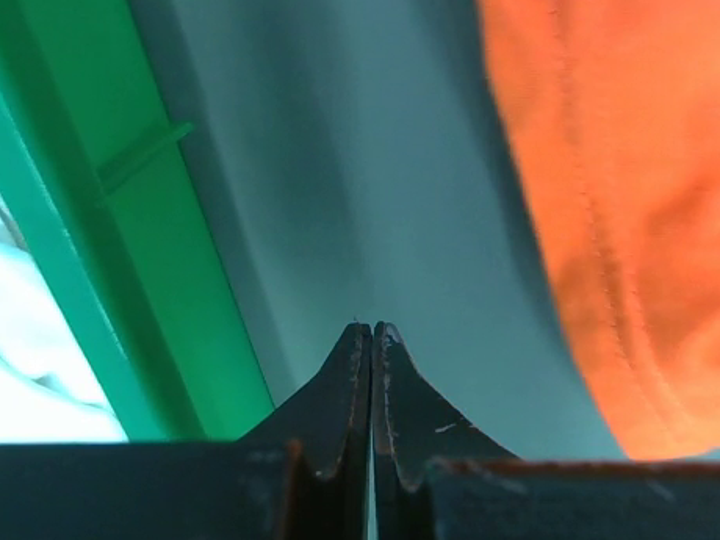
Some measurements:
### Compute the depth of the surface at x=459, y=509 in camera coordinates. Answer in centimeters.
around 3.2cm

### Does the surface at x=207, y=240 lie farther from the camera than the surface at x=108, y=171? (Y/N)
Y

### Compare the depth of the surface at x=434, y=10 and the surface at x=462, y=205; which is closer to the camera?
the surface at x=434, y=10

